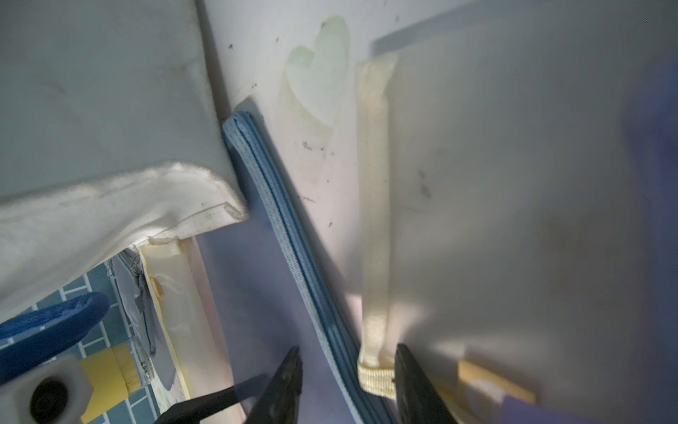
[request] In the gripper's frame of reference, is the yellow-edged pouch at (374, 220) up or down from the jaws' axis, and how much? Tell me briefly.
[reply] Move the gripper 0.050 m up.
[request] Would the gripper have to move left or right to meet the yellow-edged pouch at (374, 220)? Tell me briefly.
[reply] Right, no doubt.
